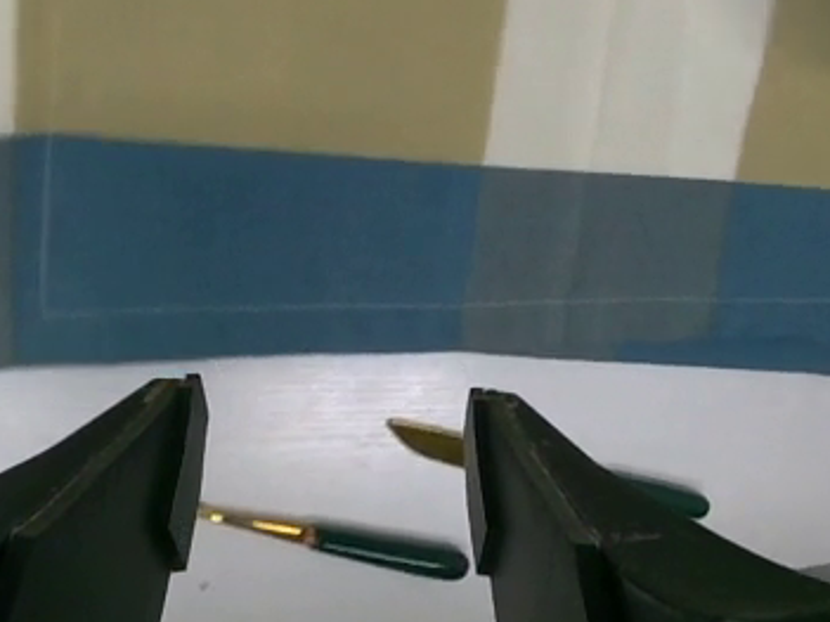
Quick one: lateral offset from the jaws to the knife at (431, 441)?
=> right by 1.3 inches
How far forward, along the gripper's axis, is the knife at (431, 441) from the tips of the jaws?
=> 5.1 inches
